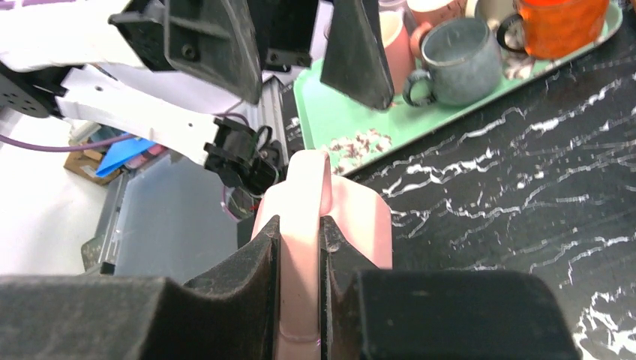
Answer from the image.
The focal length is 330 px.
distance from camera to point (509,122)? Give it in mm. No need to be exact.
roughly 409 mm
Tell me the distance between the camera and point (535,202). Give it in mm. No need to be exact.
roughly 349 mm
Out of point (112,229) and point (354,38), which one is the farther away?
point (112,229)
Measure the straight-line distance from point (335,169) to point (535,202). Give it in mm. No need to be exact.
roughly 272 mm
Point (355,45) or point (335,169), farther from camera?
point (335,169)
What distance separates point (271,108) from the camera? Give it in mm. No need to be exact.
roughly 711 mm
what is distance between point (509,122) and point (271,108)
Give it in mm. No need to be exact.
roughly 466 mm
